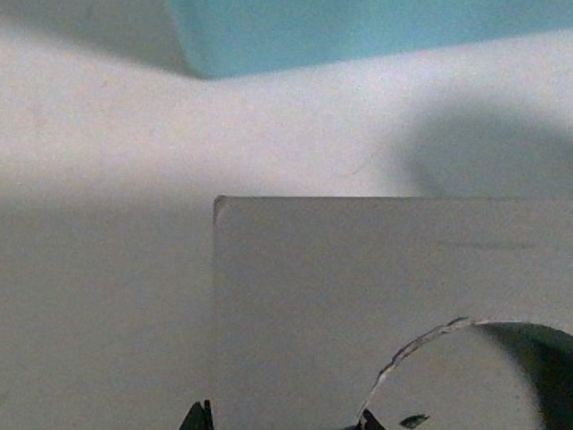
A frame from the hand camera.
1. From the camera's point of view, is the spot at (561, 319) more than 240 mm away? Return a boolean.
False
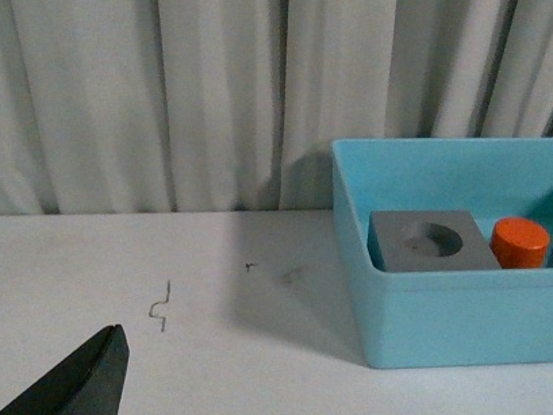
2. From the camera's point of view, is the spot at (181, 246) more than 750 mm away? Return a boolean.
False
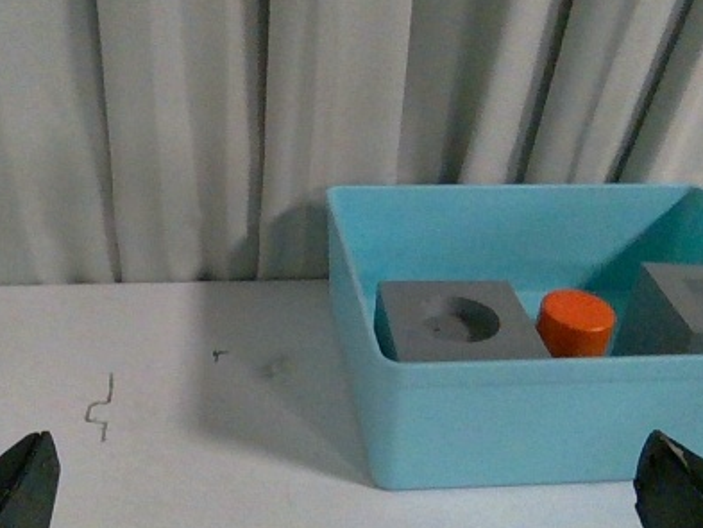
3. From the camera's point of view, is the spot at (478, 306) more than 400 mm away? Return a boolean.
True
